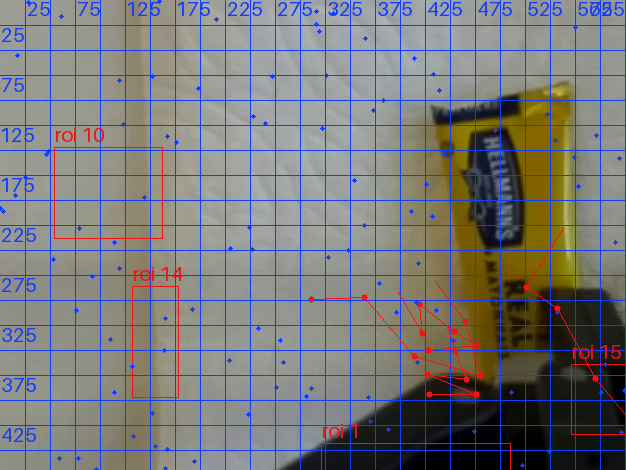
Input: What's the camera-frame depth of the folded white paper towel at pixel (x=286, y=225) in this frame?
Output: From the look of it, the folded white paper towel at pixel (x=286, y=225) is 7.1 in from the camera.
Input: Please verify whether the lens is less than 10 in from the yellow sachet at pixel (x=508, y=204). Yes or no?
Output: yes
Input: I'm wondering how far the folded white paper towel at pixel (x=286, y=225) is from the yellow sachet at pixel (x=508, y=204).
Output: Measured point to point, the yellow sachet at pixel (x=508, y=204) and the folded white paper towel at pixel (x=286, y=225) are 2.0 in apart.
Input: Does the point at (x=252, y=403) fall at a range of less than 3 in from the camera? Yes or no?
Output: no
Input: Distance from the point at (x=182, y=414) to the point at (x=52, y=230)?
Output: The distance from the point at (x=52, y=230) to the point at (x=182, y=414) is 2.2 in.
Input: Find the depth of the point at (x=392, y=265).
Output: Along the camera's viewing axis, the point at (x=392, y=265) is 7.0 in out.
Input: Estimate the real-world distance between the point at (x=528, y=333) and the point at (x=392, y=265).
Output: The 3D distance between the point at (x=528, y=333) and the point at (x=392, y=265) comes to 1.4 in.
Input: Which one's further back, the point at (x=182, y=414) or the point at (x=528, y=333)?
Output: Comparing the point at (x=528, y=333) and the point at (x=182, y=414), the more distant object is the point at (x=182, y=414).
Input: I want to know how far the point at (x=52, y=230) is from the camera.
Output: Looking through the camera, the point at (x=52, y=230) is about 7.6 in away.
